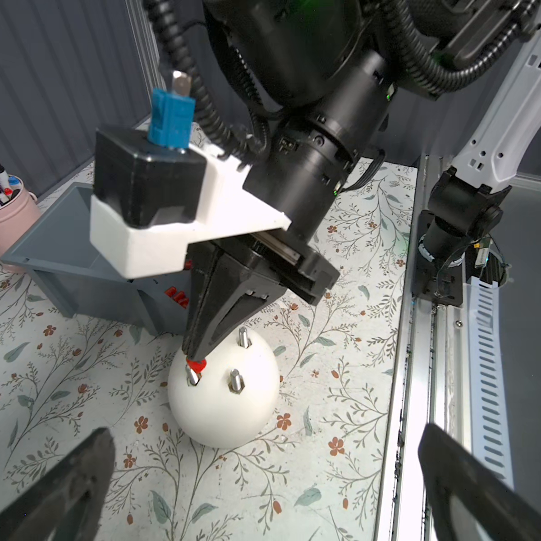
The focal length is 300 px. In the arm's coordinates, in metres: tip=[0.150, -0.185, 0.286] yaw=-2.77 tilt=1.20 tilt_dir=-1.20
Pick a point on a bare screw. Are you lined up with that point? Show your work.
Bare screw: at (236, 380)
Where the gripper would land if lowered vertically: (265, 521)
Error right in the image ≈ -0.025 m
Error up in the image ≈ 0.085 m
Image right, in the arm's axes = (cos(yaw), sin(yaw)) = (cos(-2.77), sin(-2.77)) = (-0.932, -0.363)
Image up, in the arm's axes = (-sin(yaw), cos(yaw)) = (0.363, -0.932)
Move = error right × image right + error up × image up = -0.025 × (-0.932, -0.363) + 0.085 × (0.363, -0.932) = (0.054, -0.070) m
Goal = tip + move = (0.150, -0.185) + (0.054, -0.070) = (0.204, -0.255) m
Length of the move = √(0.054² + (-0.070)²) = 0.088 m
Lined up (within 0.02 m)? 0.088 ≥ 0.02, so no
